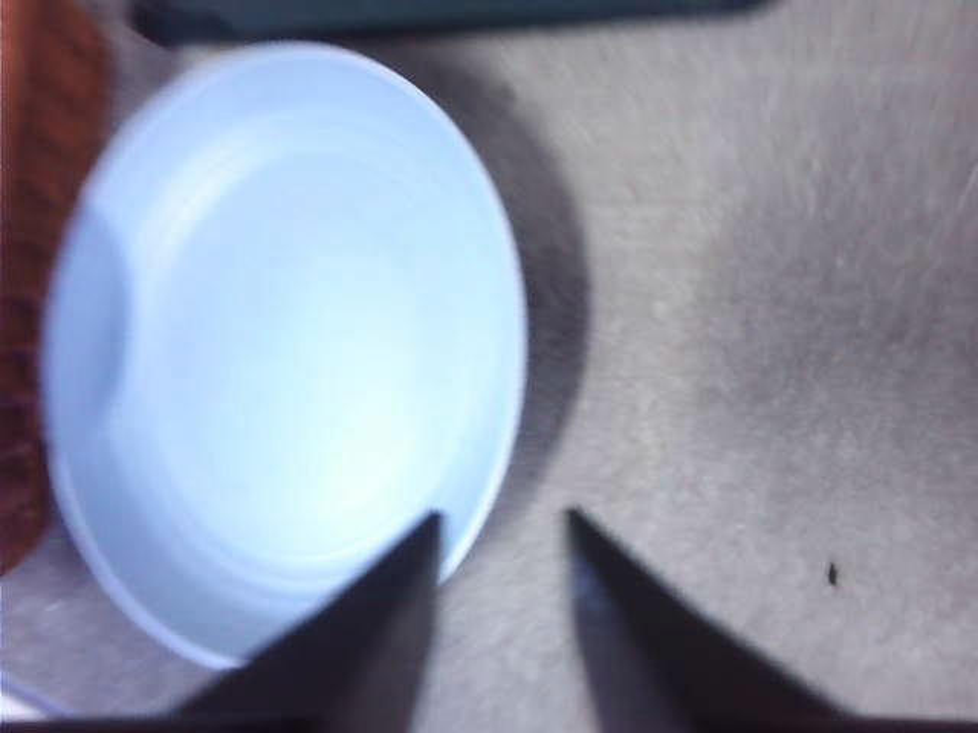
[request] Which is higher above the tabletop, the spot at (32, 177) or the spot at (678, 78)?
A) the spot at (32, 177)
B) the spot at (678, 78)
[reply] A
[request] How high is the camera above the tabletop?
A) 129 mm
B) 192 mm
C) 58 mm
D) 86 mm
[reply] B
